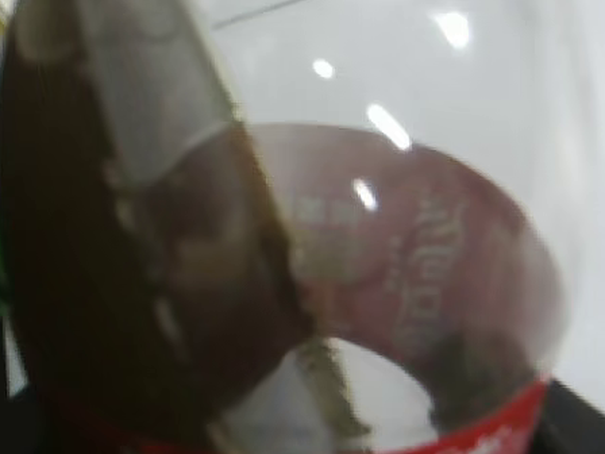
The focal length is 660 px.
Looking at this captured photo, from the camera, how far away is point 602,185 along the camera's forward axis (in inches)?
17.41

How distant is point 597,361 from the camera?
43.2 cm

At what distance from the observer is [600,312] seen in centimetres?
43.5

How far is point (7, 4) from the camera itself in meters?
0.47

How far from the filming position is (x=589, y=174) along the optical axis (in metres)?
0.44

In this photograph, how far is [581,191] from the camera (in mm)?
444
